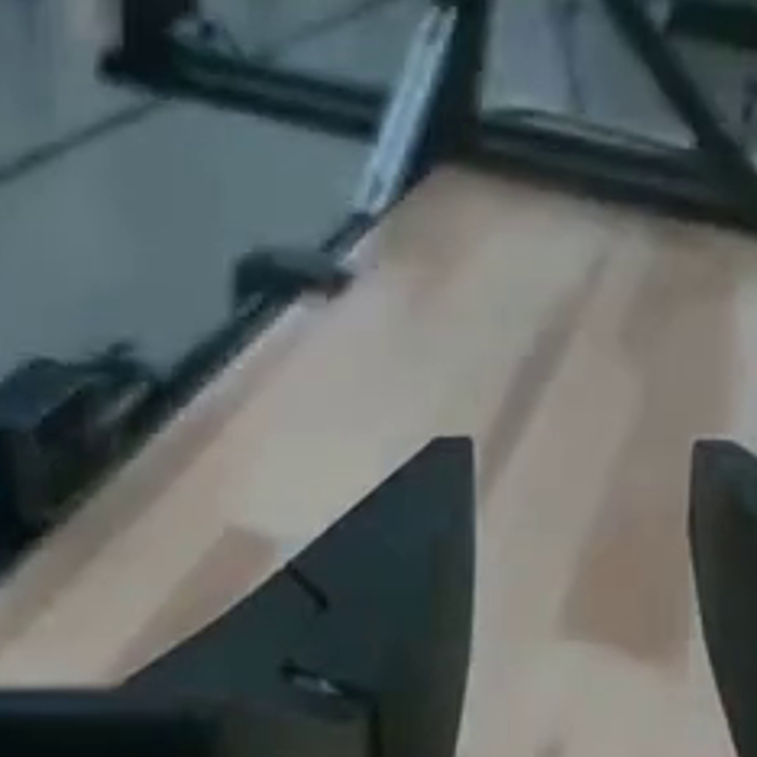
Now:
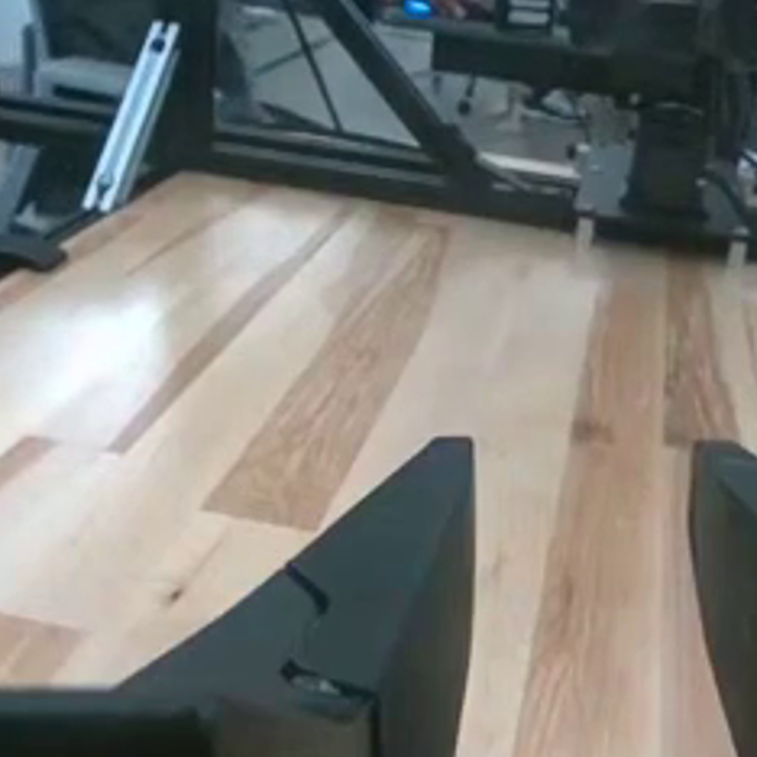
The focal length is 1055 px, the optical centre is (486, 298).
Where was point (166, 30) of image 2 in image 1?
[443, 16]
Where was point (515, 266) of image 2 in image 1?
out of view
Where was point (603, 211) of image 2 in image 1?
out of view
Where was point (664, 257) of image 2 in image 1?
out of view
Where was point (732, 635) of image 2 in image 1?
on the gripper
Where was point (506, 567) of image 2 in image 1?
out of view
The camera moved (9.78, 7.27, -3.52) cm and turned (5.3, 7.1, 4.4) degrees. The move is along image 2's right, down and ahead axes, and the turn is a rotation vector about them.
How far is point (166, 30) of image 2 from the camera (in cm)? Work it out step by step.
Match in image 1: (443, 16)
Lens distortion: small
Corrected for the turn = (443, 16) rotated by (-5.3, -7.1, -4.4) degrees = (295, 124)
Parallax in x = 295 − 166 = 129 px
Pixels from centre = 295 − 486 = -191 px
Depth = (focal length × move right − pixels from centre × move ahead) / parallax = (1055 × 9.78 − (-191) × (-3.52)) / 129 = (10317.9 − 672.32) / 129 = 9645.58 / 129 = 74.8 cm
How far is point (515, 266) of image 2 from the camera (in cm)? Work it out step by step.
Match in image 1: out of view, so can't triangulate
Depth ≈ 68.2 cm
